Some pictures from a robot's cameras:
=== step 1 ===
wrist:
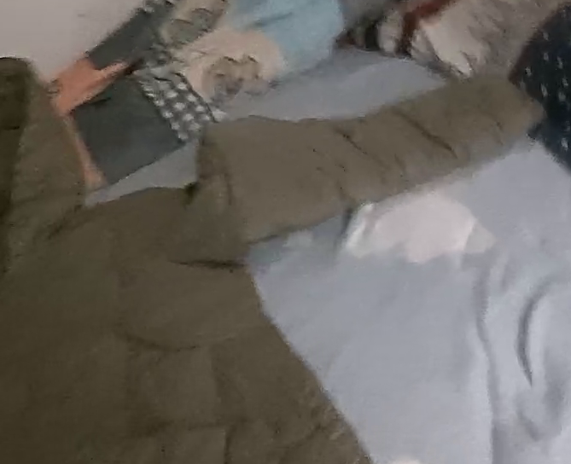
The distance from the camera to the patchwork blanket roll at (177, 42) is 78.3 centimetres.
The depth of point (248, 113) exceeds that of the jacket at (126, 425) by 43.5 centimetres.
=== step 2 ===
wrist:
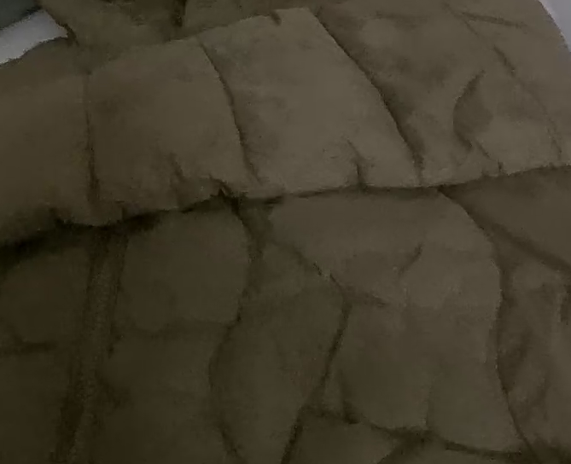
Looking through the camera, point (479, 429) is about 14.3 centimetres away.
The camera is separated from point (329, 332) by 16.9 centimetres.
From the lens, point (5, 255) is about 22.4 centimetres away.
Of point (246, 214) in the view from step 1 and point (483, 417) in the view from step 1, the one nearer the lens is point (483, 417) in the view from step 1.
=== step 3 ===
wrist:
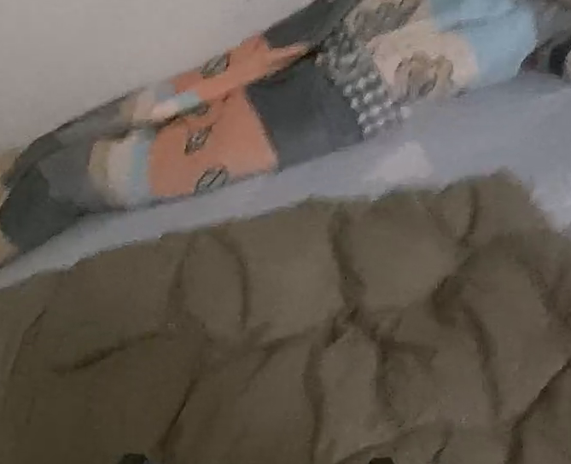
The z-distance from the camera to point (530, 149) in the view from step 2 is 21.4 centimetres.
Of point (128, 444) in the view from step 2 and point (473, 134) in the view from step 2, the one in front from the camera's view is point (128, 444) in the view from step 2.
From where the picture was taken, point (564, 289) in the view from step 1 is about 34.8 centimetres away.
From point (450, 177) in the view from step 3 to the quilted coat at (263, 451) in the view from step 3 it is 43.0 centimetres.
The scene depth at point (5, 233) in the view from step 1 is 63.8 centimetres.
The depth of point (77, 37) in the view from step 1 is 107.3 centimetres.
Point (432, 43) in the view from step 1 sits 70.2 centimetres from the camera.
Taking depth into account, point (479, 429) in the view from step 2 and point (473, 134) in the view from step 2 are 12.6 centimetres apart.
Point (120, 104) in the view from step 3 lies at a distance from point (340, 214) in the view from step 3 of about 68.3 centimetres.
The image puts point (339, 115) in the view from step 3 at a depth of 67.9 centimetres.
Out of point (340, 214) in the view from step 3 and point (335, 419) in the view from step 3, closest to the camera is point (335, 419) in the view from step 3.
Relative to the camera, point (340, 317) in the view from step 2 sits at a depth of 17.3 centimetres.
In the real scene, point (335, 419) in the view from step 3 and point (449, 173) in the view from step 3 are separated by 41.4 centimetres, point to point.
